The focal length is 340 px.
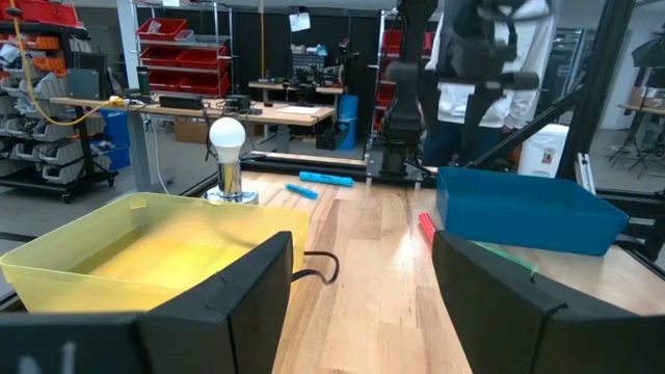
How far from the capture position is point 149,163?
9.027ft

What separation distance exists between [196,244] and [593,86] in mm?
765

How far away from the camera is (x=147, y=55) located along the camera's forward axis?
15.028ft

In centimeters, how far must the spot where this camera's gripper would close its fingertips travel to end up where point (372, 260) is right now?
36.3

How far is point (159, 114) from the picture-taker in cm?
210.3

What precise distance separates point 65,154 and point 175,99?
1.21 meters

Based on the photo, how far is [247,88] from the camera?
15.787 ft

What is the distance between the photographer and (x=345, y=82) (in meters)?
4.58

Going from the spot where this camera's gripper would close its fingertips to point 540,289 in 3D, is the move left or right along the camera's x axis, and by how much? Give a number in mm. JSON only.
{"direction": "right", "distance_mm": 31}

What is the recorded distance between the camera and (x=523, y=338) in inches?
2.53

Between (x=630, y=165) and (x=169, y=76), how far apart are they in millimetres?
6396

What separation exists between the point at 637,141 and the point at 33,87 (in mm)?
6695

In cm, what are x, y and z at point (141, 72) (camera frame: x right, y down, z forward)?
(-153.5, -93.7, 264.3)

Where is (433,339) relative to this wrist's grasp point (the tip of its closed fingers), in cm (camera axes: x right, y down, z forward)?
(8.8, 12.9, 22.4)

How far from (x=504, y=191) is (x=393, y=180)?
0.23 m

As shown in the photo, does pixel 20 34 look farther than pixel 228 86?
No

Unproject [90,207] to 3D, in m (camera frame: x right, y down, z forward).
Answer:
(-1.880, 0.130, 2.560)

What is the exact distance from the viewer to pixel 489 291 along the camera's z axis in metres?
0.07

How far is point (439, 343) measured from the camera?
0.33m

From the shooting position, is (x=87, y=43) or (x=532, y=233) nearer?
(x=532, y=233)

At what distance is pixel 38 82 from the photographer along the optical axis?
2205 mm

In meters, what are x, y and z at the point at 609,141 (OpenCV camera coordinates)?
(3.970, -0.704, 4.823)

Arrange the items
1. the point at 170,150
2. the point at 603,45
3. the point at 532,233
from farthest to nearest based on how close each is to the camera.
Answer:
the point at 170,150 > the point at 603,45 > the point at 532,233

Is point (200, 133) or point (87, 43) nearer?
point (87, 43)

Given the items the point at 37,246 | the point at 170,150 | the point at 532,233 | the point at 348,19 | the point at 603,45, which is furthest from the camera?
the point at 348,19

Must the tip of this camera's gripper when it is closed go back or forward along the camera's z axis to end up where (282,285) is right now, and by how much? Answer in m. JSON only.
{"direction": "back", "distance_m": 0.020}

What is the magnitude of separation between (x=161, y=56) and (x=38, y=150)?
258.7 centimetres
